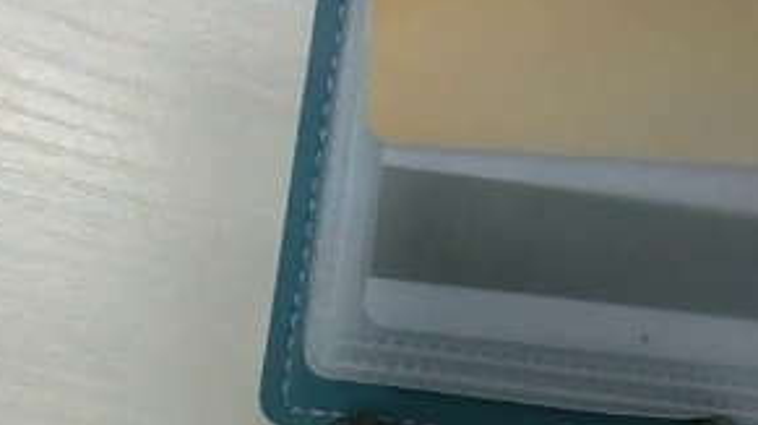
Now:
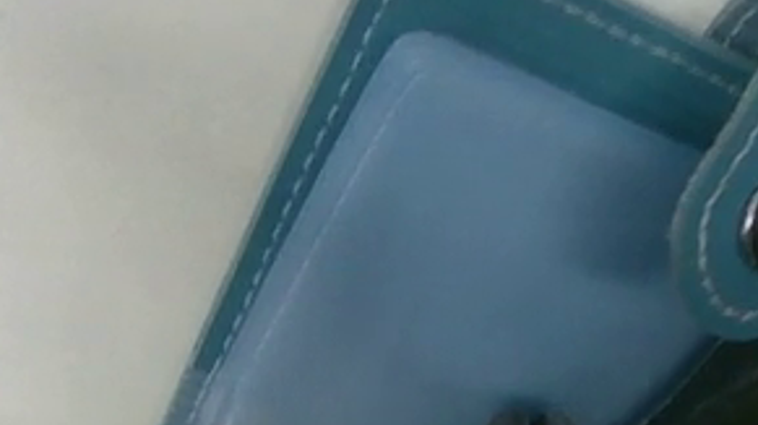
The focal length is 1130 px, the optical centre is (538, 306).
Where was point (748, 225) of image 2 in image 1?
moved
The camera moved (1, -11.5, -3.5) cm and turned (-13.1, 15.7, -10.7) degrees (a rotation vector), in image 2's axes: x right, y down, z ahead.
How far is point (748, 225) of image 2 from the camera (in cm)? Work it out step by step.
Same point in image 1: it moved, so can't triangulate
Depth ≈ 11.3 cm
